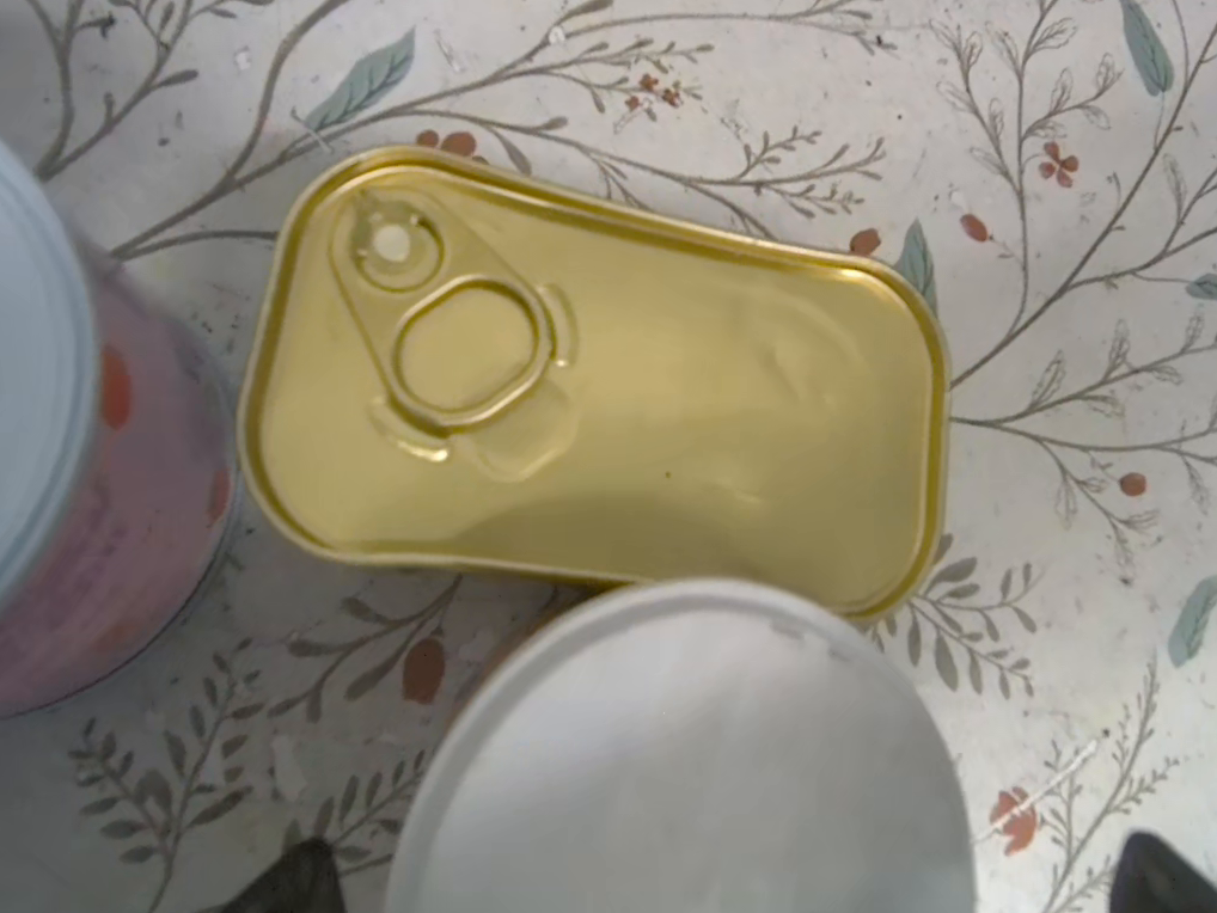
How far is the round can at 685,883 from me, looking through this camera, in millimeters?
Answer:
Around 84 mm
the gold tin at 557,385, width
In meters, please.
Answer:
Around 0.052 m
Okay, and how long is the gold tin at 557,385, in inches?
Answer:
Around 4.0 in
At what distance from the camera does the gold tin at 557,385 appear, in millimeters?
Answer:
Around 117 mm
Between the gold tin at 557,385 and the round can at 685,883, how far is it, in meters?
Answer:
Around 0.063 m
